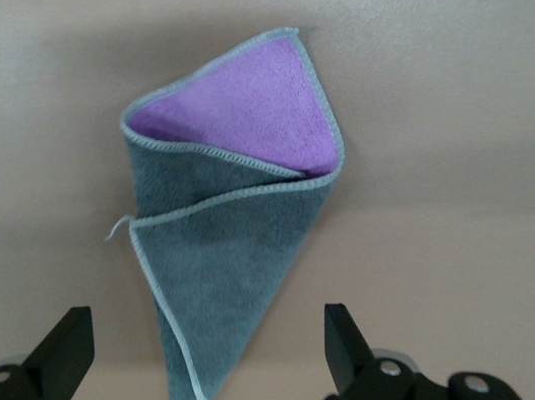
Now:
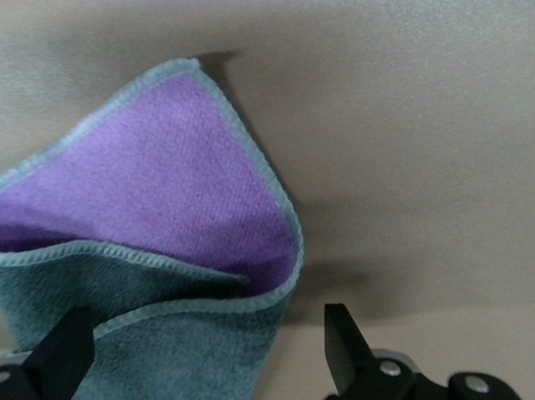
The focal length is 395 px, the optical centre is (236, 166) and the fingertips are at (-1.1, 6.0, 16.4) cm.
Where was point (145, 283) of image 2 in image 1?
[234, 176]
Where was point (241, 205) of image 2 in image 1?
[306, 126]
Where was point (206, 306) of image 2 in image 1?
[278, 188]
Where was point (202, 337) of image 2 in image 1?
[271, 211]
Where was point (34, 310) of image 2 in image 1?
[163, 184]
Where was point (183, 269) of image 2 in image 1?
[262, 166]
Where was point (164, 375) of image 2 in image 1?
[236, 242]
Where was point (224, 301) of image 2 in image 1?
[292, 183]
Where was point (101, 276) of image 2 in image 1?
[204, 169]
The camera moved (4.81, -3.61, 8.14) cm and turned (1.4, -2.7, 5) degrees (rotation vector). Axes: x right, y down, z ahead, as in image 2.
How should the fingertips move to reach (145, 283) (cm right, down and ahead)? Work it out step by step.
In image 1: (234, 176)
Lens distortion: small
With the camera's turn undone = (234, 176) rotated by (-1.4, 2.7, -5) degrees = (254, 185)
Shift in x = 254 − 145 = 109 px
Pixels from centre = 254 − 236 = 18 px
Depth = (focal length × move right − pixels from centre × move ahead) / shift = (395 × 4.81 − 18 × 8.14) / 109 = (1899.95 − 146.52) / 109 = 1753.43 / 109 = 16.1 cm
Right of the camera = (x − centre x) × depth / focal length = (145 − 236) × 16.1 / 395 = -3.7 cm
Down from the camera = (y − centre y) × depth / focal length = (283 − 166) × 16.1 / 395 = 4.8 cm
From the fingertips = (right, down, depth) − fingertips = (-3.7, 4.8, 16.1) − (-1.1, 6.0, 16.4) = (-2.6, -1.2, -0.3) cm
Would closing now pinch that exact spot? maybe
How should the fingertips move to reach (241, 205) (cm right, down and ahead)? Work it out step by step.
In image 1: (306, 126)
Lens distortion: small
With the camera's turn undone = (306, 126) rotated by (-1.4, 2.7, -5) degrees = (322, 129)
Shift in x = 322 − 241 = 81 px
Pixels from centre = 322 − 236 = 86 px
Depth = (focal length × move right − pixels from centre × move ahead) / shift = (395 × 4.81 − 86 × 8.14) / 81 = (1899.95 − 700.04) / 81 = 1199.91 / 81 = 14.8 cm
Right of the camera = (x − centre x) × depth / focal length = (241 − 236) × 14.8 / 395 = 0.2 cm
Down from the camera = (y − centre y) × depth / focal length = (205 − 166) × 14.8 / 395 = 1.5 cm
From the fingertips = (right, down, depth) − fingertips = (0.2, 1.5, 14.8) − (-1.1, 6.0, 16.4) = (1.3, -4.5, -1.6) cm
Would closing now pinch that exact spot? no
